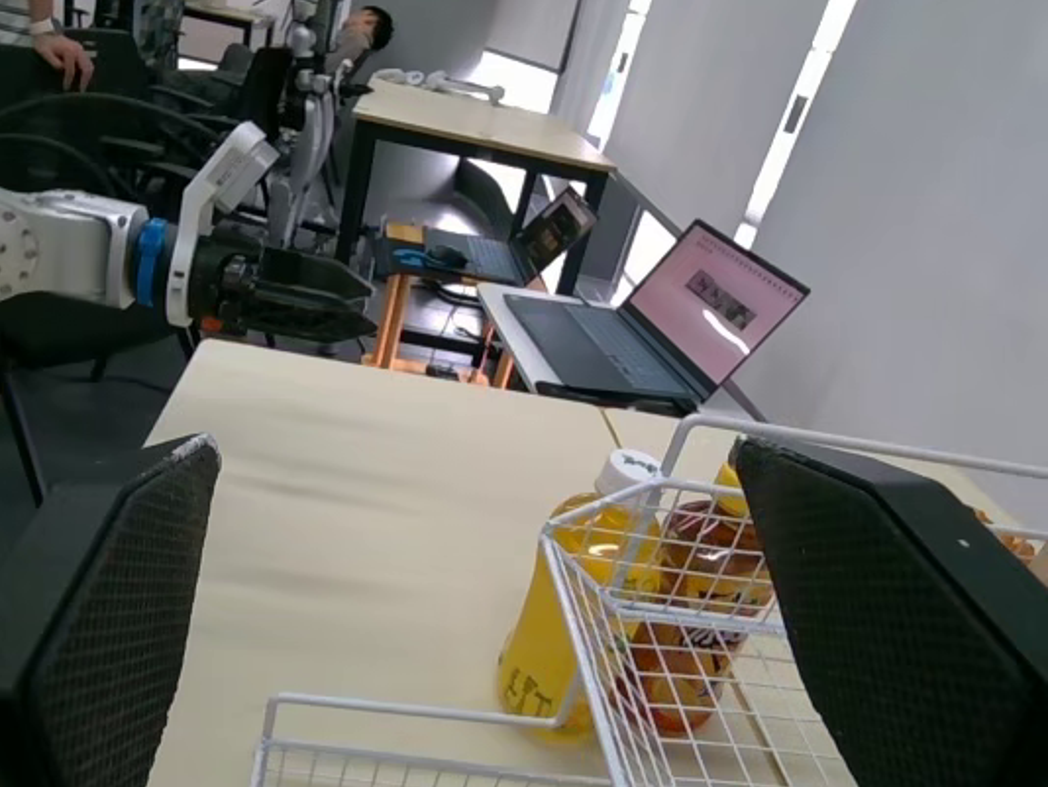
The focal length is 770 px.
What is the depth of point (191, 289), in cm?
45.0
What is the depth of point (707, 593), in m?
0.38
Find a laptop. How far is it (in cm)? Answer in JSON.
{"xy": [715, 299], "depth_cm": 120.5}
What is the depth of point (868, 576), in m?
0.07
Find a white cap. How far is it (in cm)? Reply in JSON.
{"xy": [627, 466], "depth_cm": 36.0}
